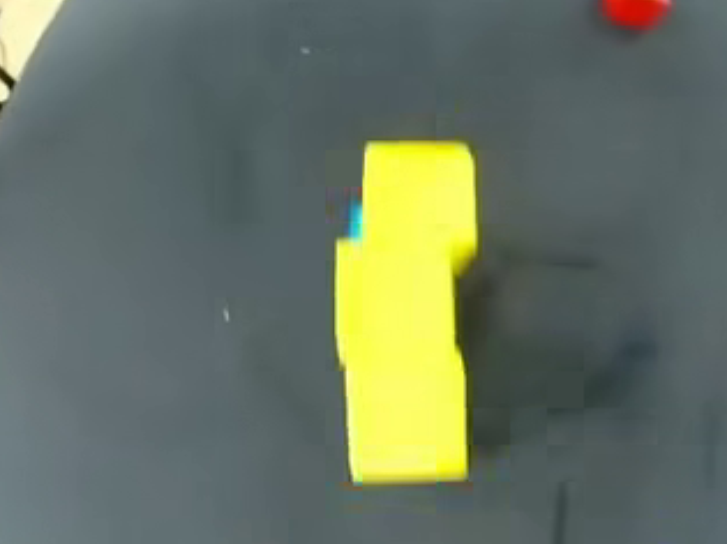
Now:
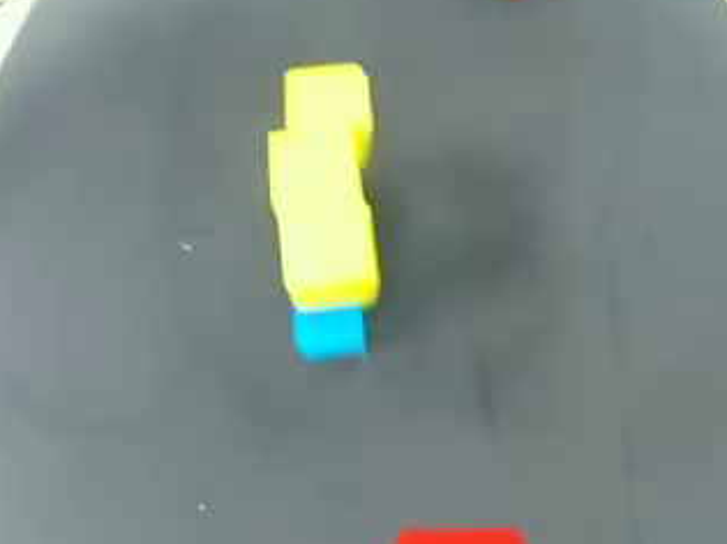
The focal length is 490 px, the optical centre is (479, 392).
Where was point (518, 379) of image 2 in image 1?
[600, 508]
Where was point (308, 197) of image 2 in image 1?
[392, 347]
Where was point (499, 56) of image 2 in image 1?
[617, 109]
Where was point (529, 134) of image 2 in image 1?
[646, 215]
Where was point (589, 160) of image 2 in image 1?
[707, 252]
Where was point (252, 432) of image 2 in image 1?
[305, 541]
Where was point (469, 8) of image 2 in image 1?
[584, 41]
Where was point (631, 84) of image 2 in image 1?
out of view
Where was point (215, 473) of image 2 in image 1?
out of view
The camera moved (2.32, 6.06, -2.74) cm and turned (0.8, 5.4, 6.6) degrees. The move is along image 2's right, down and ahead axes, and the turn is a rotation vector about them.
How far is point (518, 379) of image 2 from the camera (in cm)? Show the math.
In image 1: (600, 508)
Lens distortion: small
Corrected for the turn = (600, 508) rotated by (-0.8, -5.4, -6.6) degrees = (565, 501)
Disparity in y = 501 - 379 = 122 px
Pixels from centre = 501 - 392 = 109 px
Depth = (focal length · move down - pixels from centre · move ahead) / disparity = (490 · 6.06 - 109 · (-2.74)) / 122 = (2969.4 - (-298.66)) / 122 = 3268.06 / 122 = 26.8 cm
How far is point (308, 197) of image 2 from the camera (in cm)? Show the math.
In image 1: (392, 347)
Lens distortion: too large to triangulate
Depth ≈ 15.1 cm
